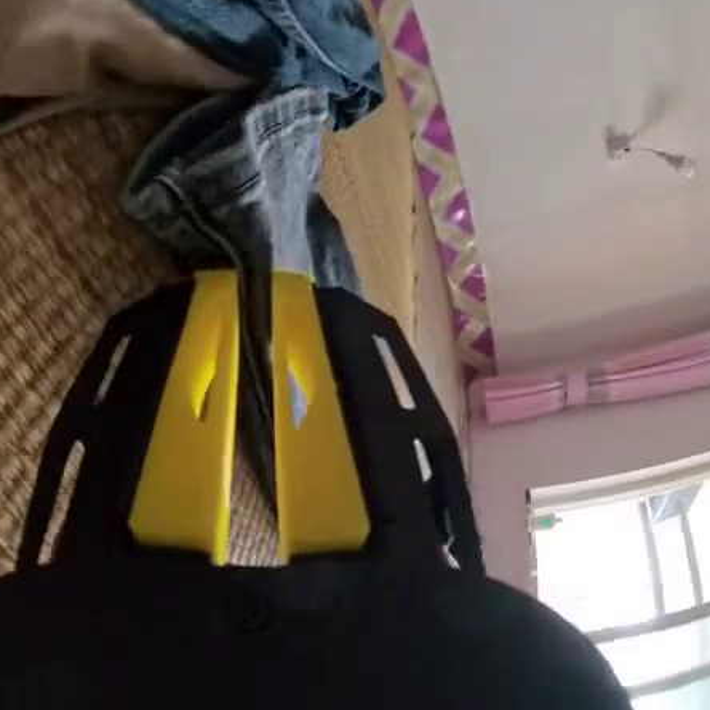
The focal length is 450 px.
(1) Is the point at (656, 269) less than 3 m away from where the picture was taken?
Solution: yes
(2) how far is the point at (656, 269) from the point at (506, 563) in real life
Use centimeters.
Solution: 148.4
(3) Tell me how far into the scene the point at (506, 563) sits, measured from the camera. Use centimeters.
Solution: 182.2
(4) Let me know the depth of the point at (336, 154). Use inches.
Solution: 18.1
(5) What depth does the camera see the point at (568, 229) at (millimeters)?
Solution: 1867
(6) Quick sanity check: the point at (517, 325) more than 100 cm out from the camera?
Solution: yes
